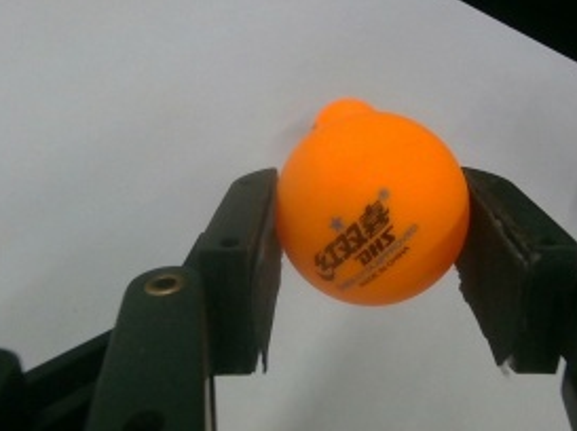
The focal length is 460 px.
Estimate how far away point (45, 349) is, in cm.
16.6
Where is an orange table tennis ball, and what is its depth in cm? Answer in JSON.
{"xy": [370, 186], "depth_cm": 6.9}
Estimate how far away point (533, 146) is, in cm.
32.6
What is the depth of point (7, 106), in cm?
23.4
